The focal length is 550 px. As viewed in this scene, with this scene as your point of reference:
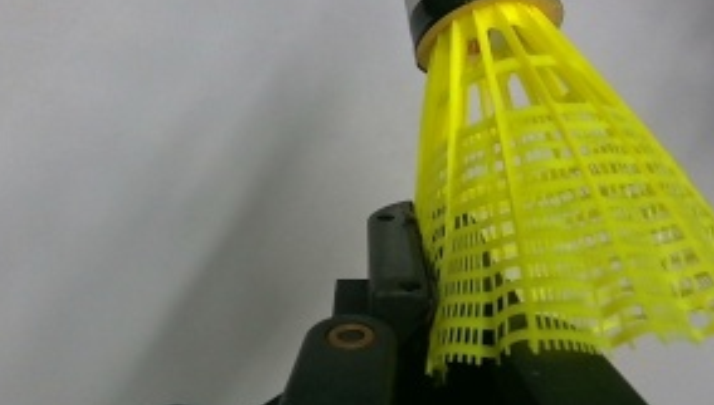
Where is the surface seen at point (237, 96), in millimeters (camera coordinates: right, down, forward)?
(-42, -37, 195)

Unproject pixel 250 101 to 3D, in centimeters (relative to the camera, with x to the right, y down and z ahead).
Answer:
(-3.8, -3.5, 19.5)

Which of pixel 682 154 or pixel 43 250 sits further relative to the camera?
pixel 682 154

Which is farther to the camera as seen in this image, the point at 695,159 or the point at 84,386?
the point at 695,159

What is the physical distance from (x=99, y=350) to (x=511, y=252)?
150 millimetres

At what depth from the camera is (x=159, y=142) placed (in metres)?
0.19

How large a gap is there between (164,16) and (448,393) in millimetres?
173

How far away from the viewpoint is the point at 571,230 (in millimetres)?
74

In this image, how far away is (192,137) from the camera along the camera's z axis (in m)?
0.19

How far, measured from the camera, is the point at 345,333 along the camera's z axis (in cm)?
7.6

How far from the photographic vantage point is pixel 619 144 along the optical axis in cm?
7.7

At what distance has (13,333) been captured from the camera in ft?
0.57

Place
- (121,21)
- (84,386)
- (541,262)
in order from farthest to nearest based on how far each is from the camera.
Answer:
(121,21), (84,386), (541,262)

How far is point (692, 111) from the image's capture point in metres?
0.21

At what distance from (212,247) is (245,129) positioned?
43mm

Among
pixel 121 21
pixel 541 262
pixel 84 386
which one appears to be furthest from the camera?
pixel 121 21

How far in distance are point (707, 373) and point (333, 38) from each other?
181mm

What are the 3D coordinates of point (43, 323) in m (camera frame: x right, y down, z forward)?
(-0.102, 0.039, 0.176)

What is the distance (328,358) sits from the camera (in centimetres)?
7.0

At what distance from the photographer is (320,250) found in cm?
18.7

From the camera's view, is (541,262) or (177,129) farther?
(177,129)

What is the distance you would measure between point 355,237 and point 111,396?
95 mm

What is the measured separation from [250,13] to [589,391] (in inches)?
6.99
